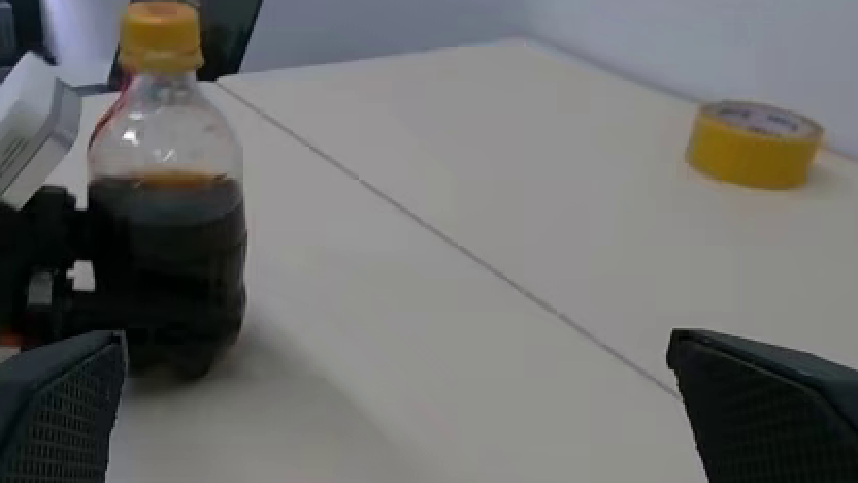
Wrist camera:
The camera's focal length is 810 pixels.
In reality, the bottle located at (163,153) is 6 cm wide.
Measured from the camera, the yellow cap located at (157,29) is 30 cm away.
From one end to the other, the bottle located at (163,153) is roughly 15 cm.
